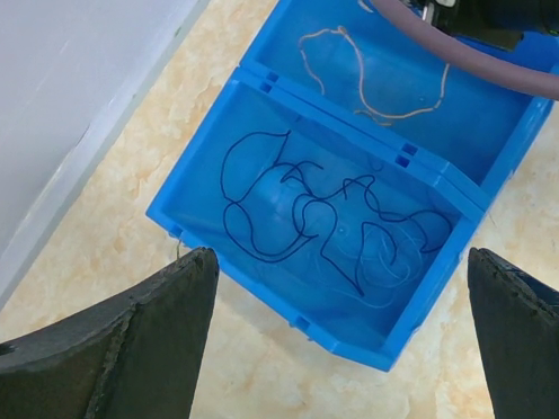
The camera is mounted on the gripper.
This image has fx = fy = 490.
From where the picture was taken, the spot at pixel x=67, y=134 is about 60.9 cm away.
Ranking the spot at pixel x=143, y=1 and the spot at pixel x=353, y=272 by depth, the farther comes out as the spot at pixel x=143, y=1.
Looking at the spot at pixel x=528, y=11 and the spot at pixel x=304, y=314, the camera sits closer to the spot at pixel x=528, y=11.
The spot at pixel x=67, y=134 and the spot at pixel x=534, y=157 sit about 52.1 cm from each other.
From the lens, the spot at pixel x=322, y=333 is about 35.5 cm away.
